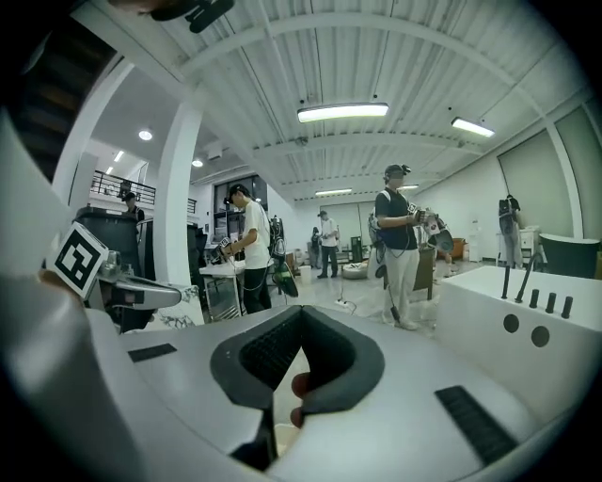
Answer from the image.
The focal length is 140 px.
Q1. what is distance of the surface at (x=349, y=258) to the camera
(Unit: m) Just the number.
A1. 5.313

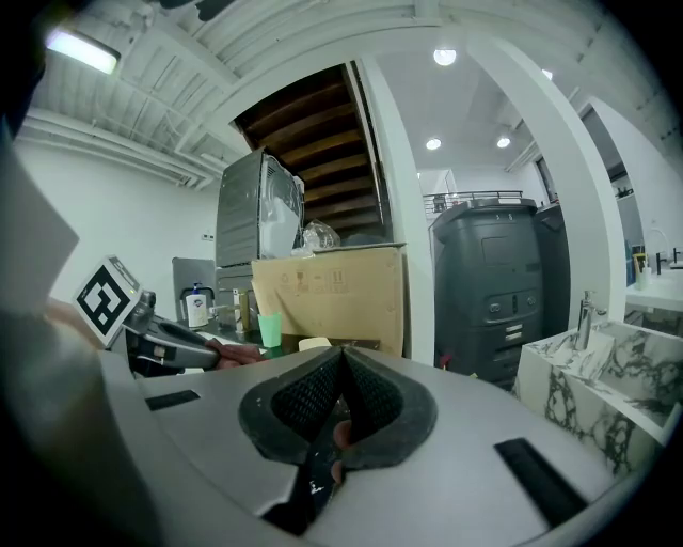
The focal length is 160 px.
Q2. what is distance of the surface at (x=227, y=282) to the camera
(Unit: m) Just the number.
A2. 0.998

